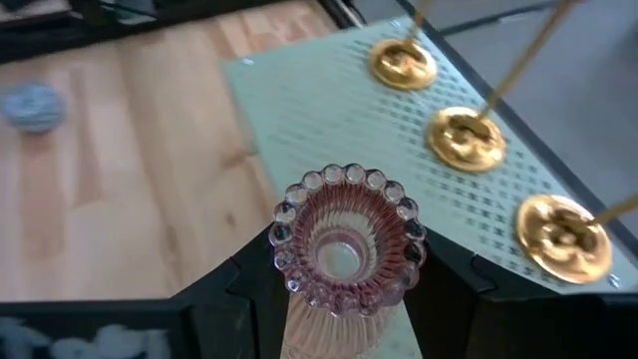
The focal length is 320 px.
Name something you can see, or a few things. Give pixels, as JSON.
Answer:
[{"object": "pink glass holder", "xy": [347, 239]}]

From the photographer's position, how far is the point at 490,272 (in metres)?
0.068

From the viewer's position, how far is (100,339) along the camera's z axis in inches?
1.32

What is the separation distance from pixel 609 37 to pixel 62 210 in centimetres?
276.0

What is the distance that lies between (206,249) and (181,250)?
27 millimetres

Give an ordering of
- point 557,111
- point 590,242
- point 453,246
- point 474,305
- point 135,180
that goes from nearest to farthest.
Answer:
1. point 474,305
2. point 453,246
3. point 590,242
4. point 135,180
5. point 557,111

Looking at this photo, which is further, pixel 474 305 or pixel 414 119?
pixel 414 119

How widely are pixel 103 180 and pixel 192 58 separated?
8.98 inches

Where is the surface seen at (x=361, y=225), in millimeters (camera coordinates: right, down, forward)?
(12, 13, 87)

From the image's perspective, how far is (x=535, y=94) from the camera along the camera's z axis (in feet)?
5.524

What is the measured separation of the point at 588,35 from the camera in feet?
6.417

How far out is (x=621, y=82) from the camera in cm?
176.3

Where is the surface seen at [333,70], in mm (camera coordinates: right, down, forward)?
(16, -104, 313)

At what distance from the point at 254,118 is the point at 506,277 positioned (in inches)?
9.51

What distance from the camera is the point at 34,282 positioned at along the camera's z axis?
1.073 feet

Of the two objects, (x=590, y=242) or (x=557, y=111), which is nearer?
(x=590, y=242)

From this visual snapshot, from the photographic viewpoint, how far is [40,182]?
0.381m

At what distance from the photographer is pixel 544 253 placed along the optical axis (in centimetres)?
22.2
